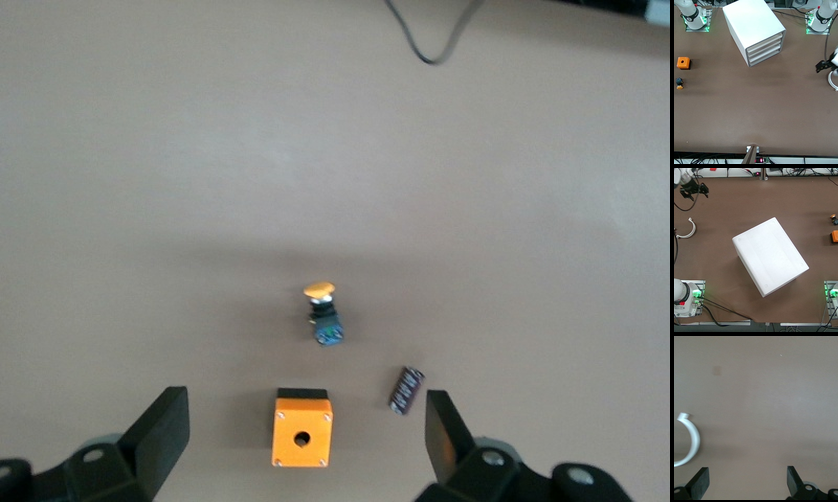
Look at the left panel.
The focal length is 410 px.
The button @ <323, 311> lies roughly 37.1cm from the fingertips.
